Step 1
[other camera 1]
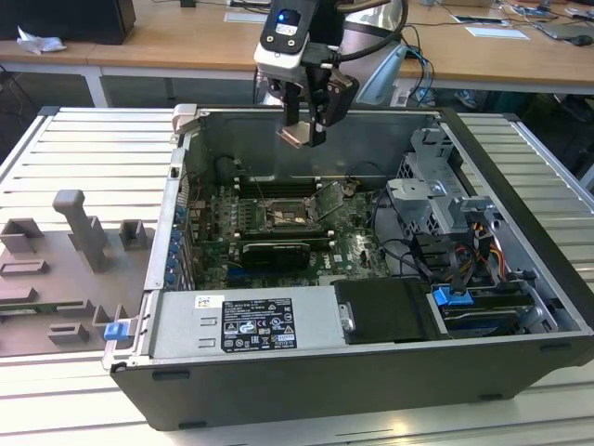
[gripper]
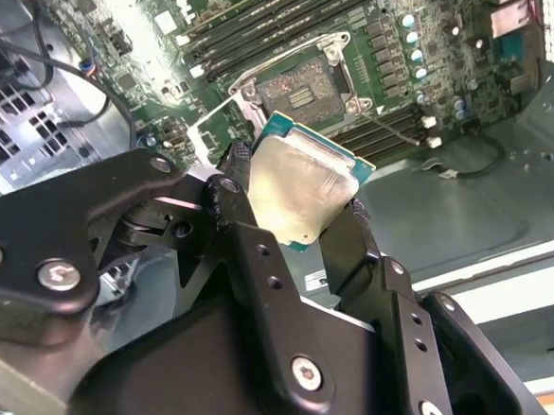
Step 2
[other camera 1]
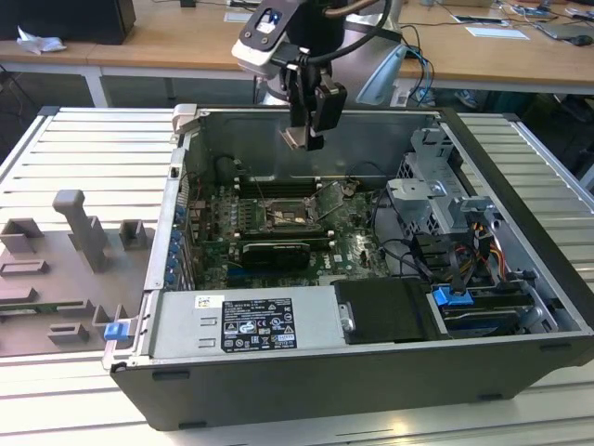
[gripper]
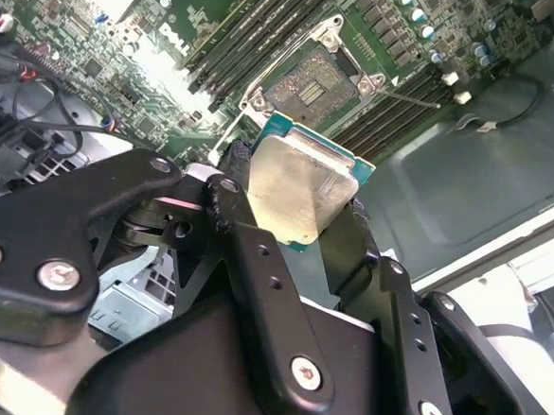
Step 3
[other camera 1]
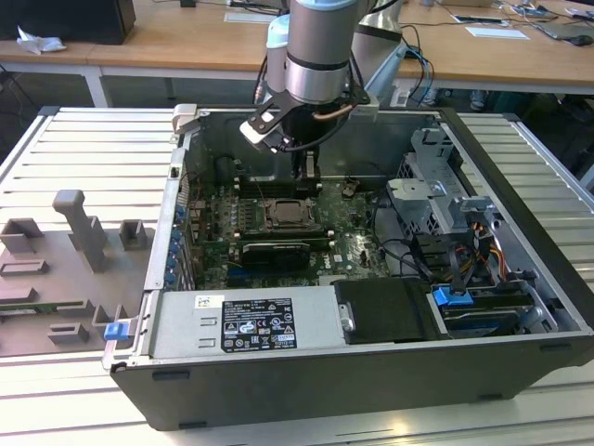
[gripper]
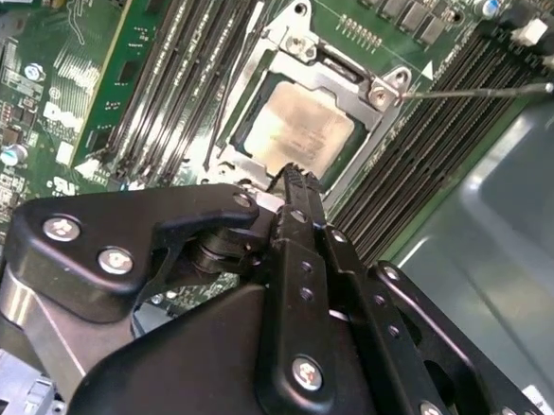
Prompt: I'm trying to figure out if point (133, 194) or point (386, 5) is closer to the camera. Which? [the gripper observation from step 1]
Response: point (133, 194)

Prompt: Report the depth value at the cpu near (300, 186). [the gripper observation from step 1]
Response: 0.144 m

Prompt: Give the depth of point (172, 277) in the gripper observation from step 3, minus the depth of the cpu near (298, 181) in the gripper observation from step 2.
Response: -0.042 m

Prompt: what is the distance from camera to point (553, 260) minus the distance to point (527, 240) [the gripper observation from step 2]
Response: 0.243 m

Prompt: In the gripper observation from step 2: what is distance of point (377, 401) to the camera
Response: 0.073 m

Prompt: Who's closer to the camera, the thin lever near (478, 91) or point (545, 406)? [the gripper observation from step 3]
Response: point (545, 406)

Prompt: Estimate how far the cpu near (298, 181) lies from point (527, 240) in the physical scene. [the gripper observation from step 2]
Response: 0.139 m

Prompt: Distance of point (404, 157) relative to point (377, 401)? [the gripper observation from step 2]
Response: 0.282 m

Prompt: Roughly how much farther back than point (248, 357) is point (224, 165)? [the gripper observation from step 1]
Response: 0.076 m

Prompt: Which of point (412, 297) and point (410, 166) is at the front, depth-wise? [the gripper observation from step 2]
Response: point (412, 297)

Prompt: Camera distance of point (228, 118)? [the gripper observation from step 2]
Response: 0.316 m

